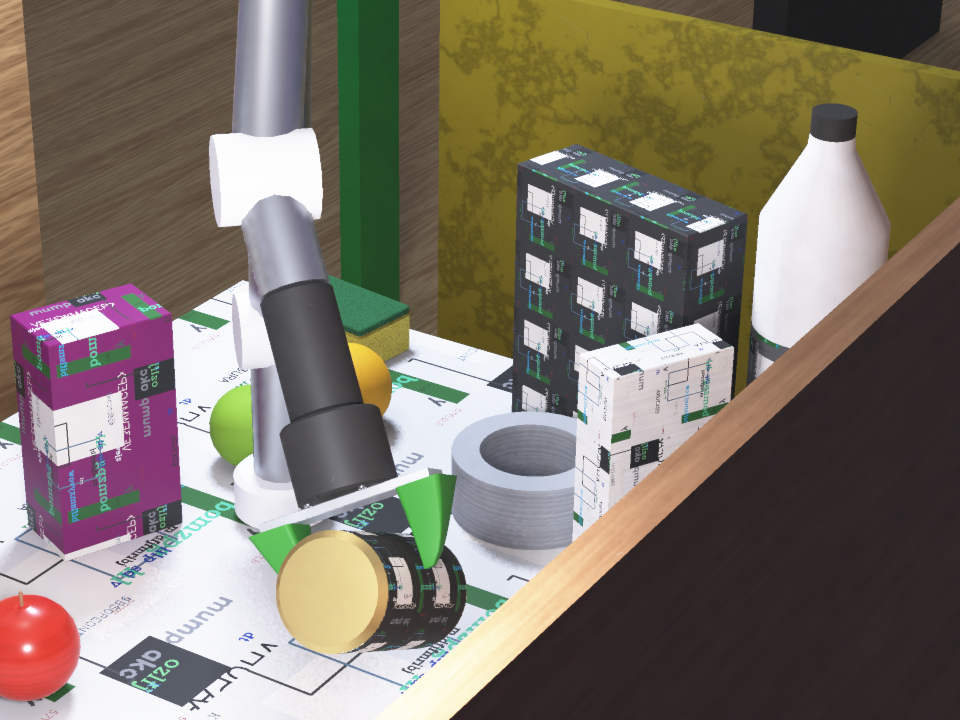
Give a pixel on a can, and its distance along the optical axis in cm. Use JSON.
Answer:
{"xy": [367, 593], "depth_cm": 120.9}

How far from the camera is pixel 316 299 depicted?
128.8 cm

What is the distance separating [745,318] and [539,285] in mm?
486

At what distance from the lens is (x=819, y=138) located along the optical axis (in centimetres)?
150.5

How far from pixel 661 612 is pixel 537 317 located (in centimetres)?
85.3

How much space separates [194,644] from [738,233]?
1.537ft

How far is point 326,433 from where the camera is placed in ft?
4.141

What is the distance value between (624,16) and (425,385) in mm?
454

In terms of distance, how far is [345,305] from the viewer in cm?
185.8

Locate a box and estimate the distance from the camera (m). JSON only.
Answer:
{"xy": [98, 419], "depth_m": 1.550}

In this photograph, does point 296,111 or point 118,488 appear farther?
point 118,488

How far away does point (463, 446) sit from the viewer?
163.6cm

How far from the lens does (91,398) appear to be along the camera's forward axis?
1540 mm

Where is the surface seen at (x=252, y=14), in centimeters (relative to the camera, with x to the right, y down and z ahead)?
(-13.2, -20.1, 133.2)

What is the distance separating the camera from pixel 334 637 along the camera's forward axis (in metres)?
1.213

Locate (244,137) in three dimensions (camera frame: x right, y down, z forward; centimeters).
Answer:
(-13.4, -12.7, 130.7)

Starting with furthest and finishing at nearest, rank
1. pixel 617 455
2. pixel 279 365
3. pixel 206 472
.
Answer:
pixel 206 472
pixel 617 455
pixel 279 365

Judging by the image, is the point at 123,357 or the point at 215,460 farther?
the point at 215,460

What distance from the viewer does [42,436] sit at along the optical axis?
1554 millimetres
